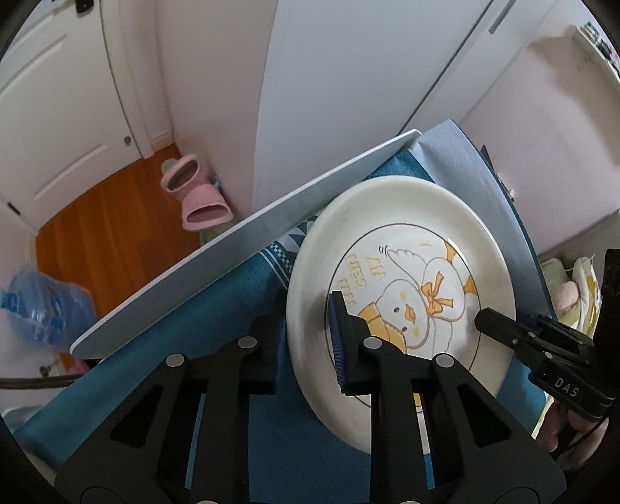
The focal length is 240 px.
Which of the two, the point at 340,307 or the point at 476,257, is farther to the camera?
the point at 476,257

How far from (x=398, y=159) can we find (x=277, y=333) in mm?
142

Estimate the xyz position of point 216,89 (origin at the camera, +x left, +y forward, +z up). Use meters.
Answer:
(0.140, 0.290, 0.238)

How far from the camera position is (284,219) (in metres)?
0.112

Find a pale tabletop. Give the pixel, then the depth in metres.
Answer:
(240, 248), 0.103 metres

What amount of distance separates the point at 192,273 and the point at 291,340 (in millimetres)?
48

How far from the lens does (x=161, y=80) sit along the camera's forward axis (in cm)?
61.7

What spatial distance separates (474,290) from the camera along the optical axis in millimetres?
137

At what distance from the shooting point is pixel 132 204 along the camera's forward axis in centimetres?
77.1

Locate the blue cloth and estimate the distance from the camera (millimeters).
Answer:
(217, 310), 104 millimeters

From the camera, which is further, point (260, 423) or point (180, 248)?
point (180, 248)

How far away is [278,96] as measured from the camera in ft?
0.771

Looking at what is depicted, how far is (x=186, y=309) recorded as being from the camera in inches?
3.94

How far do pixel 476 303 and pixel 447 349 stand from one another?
44 millimetres

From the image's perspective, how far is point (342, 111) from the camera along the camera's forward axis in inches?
12.88

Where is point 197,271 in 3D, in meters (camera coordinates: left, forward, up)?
(0.045, 0.090, -0.011)

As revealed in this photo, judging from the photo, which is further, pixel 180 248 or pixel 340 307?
pixel 180 248

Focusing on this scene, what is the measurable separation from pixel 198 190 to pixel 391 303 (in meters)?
0.421

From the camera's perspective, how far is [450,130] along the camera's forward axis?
0.427 feet
